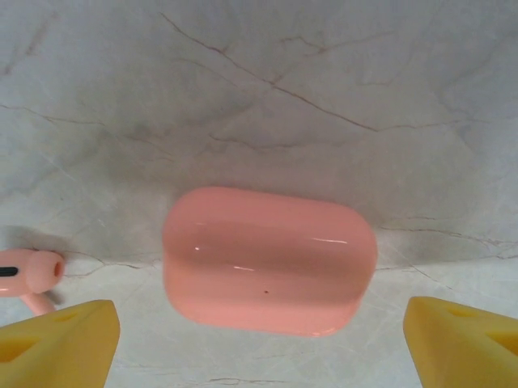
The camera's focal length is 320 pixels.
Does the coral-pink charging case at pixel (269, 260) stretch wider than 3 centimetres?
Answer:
yes
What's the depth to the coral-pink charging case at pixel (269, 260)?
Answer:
8.2 centimetres
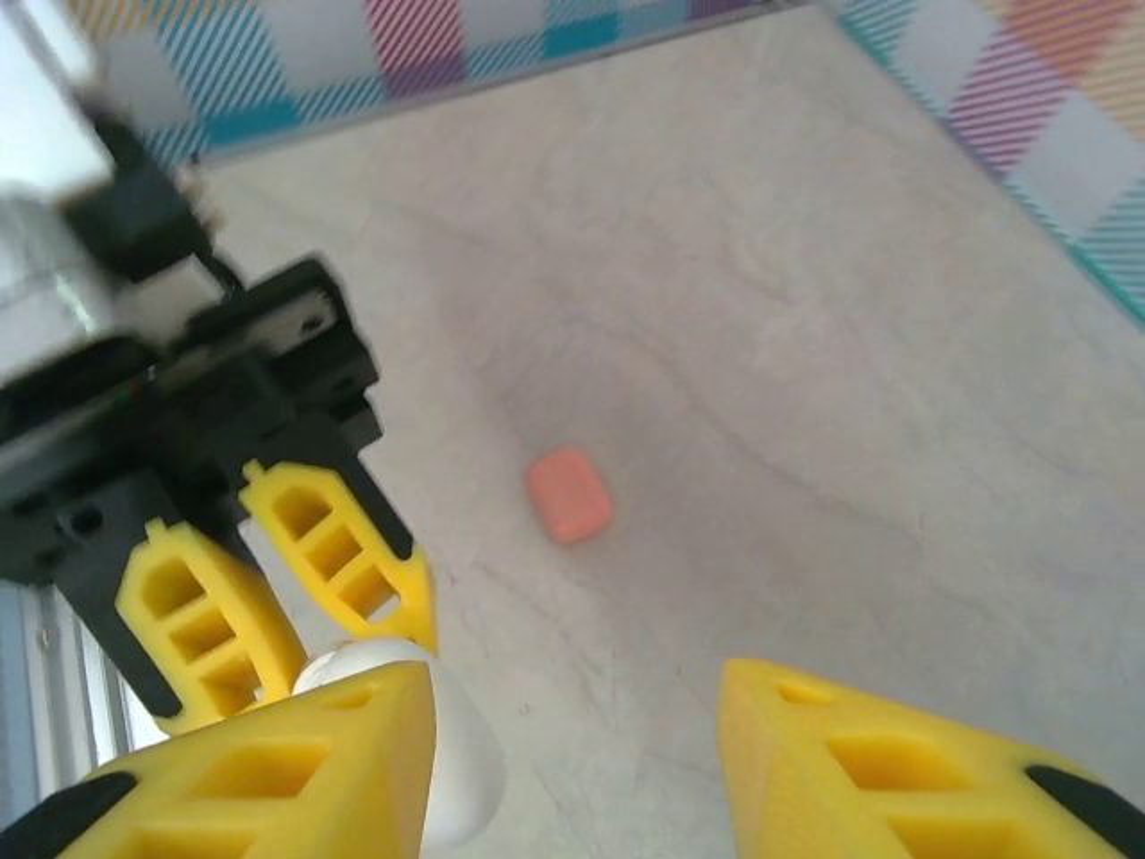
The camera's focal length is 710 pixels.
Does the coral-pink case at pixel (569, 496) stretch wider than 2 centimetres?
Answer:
yes
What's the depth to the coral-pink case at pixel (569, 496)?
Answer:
44.6 centimetres
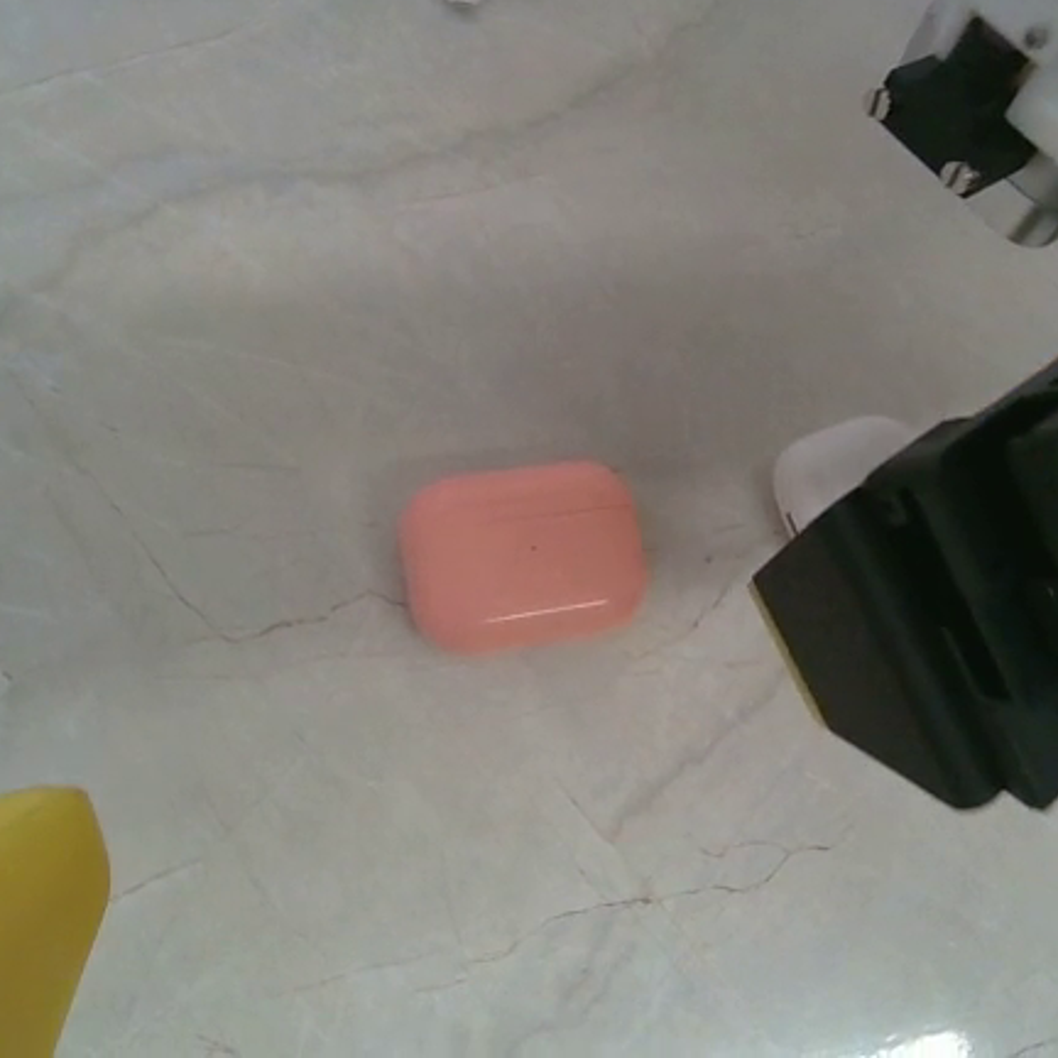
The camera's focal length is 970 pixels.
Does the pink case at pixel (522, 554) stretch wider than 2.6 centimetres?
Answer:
yes
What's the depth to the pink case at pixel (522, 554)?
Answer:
23.1 centimetres
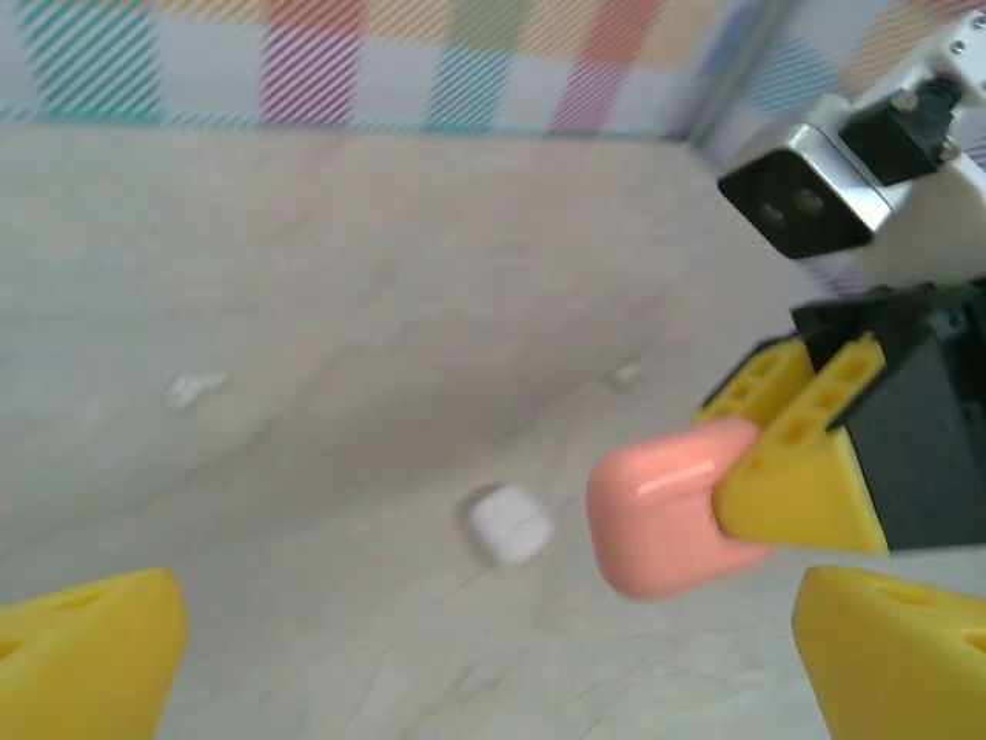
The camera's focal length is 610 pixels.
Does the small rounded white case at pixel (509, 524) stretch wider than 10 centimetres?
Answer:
no
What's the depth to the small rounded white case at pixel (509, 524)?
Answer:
37.4 centimetres
